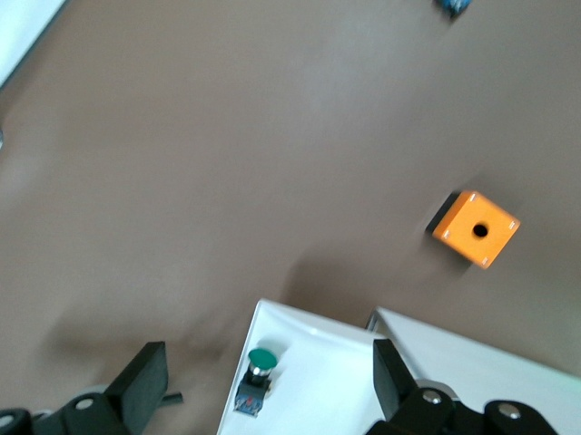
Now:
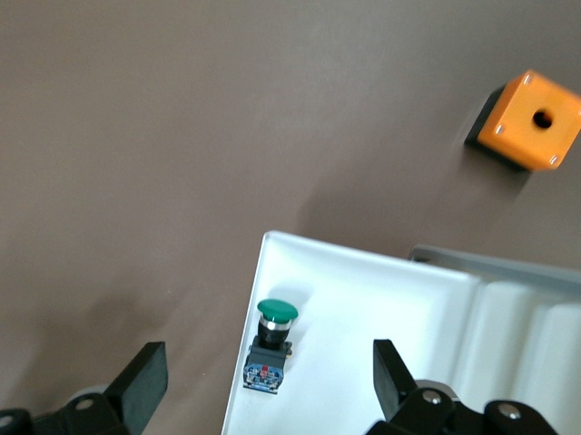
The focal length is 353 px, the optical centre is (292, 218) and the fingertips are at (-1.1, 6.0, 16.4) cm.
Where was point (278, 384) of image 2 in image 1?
[258, 410]
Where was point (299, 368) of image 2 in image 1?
[275, 398]
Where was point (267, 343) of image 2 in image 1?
[253, 383]
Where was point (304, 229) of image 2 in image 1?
[290, 285]
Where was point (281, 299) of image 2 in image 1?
[266, 349]
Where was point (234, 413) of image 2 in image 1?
[225, 427]
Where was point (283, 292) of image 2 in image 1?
[269, 343]
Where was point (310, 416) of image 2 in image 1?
[280, 431]
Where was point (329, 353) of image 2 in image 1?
[298, 387]
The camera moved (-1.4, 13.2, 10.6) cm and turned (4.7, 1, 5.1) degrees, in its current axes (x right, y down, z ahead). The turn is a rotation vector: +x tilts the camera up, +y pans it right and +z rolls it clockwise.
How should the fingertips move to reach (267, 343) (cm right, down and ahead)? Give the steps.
Match in image 1: (253, 383)
Lens distortion: small
Corrected for the turn = (253, 383) rotated by (-4.7, -1, -5.1) degrees = (262, 423)
Shift in y = 423 - 343 = 80 px
Pixels from centre = 423 - 218 = 205 px
Depth = (focal length * move down - pixels from centre * move ahead) / shift = (353 * 13.2 - 205 * 10.6) / 80 = (4659.6 - 2173) / 80 = 2486.6 / 80 = 31.1 cm
Right of the camera = (x - centre x) * depth / focal length = (267 - 292) * 31.1 / 353 = -2.2 cm
Down from the camera = (y - centre y) * depth / focal length = (343 - 218) * 31.1 / 353 = 11.0 cm
Offset = (right, down, depth) - fingertips = (-2.2, 11.0, 31.1) - (-1.1, 6.0, 16.4) = (-1.1, 5.0, 14.7) cm
Between the fingers? no
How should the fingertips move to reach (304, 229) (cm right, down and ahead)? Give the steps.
Match in image 1: (290, 285)
Lens distortion: small
Corrected for the turn = (290, 285) rotated by (-4.7, -1, -5.1) degrees = (291, 316)
Shift in y = 316 - 229 = 87 px
Pixels from centre = 316 - 218 = 98 px
Depth = (focal length * move down - pixels from centre * move ahead) / shift = (353 * 13.2 - 98 * 10.6) / 87 = (4659.6 - 1038.8) / 87 = 3620.8 / 87 = 41.6 cm
Right of the camera = (x - centre x) * depth / focal length = (304 - 292) * 41.6 / 353 = 1.4 cm
Down from the camera = (y - centre y) * depth / focal length = (229 - 218) * 41.6 / 353 = 1.3 cm
Offset = (right, down, depth) - fingertips = (1.4, 1.3, 41.6) - (-1.1, 6.0, 16.4) = (2.5, -4.7, 25.2) cm
Between the fingers? no
